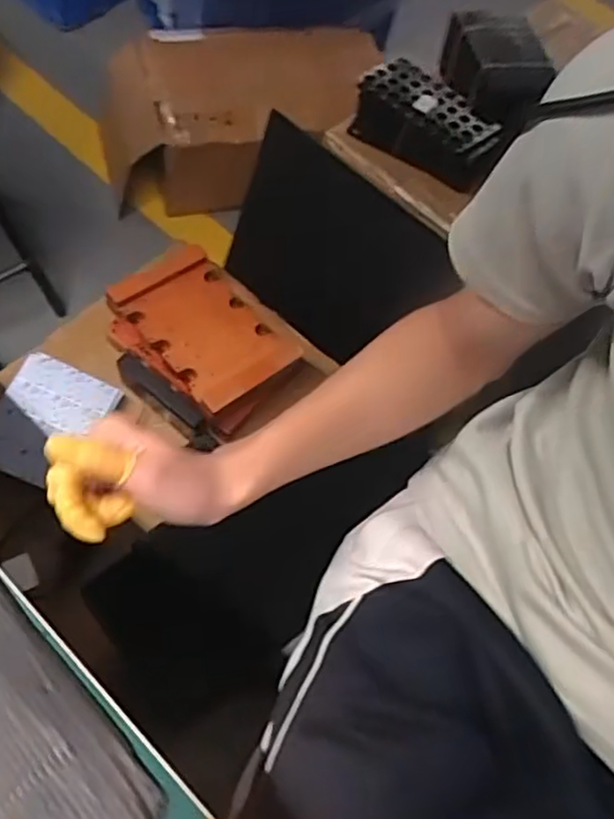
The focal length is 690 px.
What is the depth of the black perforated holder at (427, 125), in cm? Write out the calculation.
Opposite edges: (358, 84), (492, 165)
Real span ≈ 23.5 cm
Span in pixels = √((492 − 358)² + (165 − 84)²) = 157 px
Distance = focal length × real span / span in pixels = 690 × 23.5 / 157 = 103.3 cm
